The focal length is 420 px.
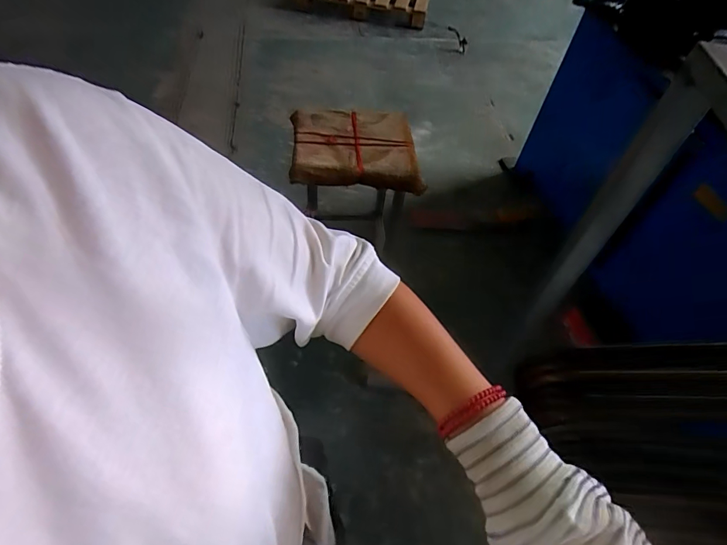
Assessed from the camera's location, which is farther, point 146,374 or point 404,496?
point 404,496

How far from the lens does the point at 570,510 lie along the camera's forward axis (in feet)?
0.772

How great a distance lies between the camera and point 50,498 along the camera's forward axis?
0.487 feet

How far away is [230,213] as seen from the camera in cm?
24.4

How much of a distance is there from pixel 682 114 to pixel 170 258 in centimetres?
71.7

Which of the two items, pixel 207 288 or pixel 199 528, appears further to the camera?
pixel 207 288

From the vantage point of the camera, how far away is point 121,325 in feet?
0.567

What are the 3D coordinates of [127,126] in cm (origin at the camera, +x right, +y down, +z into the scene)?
(-10.6, -6.5, 19.0)

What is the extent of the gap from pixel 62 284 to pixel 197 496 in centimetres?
10.7

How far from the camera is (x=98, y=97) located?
18.8 cm

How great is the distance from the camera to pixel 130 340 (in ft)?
0.575

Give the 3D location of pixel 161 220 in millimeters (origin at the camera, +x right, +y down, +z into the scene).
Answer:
(-94, -25, 198)

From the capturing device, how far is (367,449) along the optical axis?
1360mm

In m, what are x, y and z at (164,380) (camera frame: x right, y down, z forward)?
(-0.087, 0.047, 0.184)

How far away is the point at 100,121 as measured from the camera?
178mm

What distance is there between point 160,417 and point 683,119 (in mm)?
757

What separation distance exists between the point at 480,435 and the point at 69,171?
0.256 m

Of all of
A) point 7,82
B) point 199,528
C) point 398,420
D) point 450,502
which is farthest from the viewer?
point 398,420

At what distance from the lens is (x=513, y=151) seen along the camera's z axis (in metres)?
2.259

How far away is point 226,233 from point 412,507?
4.168 ft

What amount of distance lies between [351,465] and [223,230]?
1263 millimetres

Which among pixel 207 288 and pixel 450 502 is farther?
pixel 450 502

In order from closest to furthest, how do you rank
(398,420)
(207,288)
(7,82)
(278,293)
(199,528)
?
(7,82), (199,528), (207,288), (278,293), (398,420)
